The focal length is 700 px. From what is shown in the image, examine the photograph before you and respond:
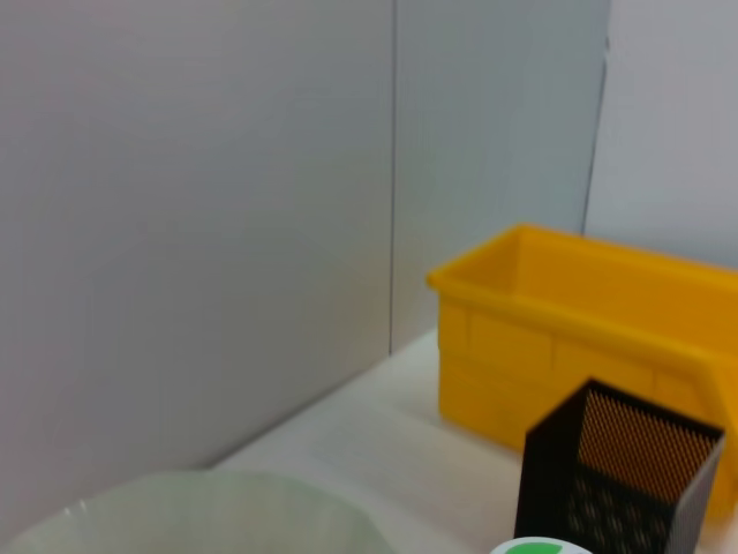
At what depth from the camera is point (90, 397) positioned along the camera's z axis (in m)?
0.411

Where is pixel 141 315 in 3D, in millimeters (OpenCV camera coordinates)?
(-131, 21, 421)

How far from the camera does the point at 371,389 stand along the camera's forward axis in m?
0.579

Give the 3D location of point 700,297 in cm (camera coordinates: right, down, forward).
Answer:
(24.1, 1.2, 50.3)

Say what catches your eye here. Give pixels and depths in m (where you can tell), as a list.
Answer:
- pen holder (617, 473)
- trash can (577, 335): 0.432 m

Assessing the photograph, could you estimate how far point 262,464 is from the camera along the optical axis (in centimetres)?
49.1

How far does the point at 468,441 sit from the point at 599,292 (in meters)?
0.155

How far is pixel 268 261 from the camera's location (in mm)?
485

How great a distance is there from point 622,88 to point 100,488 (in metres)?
0.716

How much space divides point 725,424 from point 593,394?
7.6cm

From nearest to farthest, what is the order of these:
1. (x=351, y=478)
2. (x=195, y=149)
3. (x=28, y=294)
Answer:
(x=28, y=294) → (x=195, y=149) → (x=351, y=478)

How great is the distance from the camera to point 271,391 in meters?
0.523

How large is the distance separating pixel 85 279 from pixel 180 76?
125 millimetres

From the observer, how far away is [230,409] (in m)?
0.496

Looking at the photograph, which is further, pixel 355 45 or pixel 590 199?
pixel 590 199

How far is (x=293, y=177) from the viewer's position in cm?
48.3

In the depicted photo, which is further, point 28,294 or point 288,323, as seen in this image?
point 288,323

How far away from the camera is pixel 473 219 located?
2.238 feet
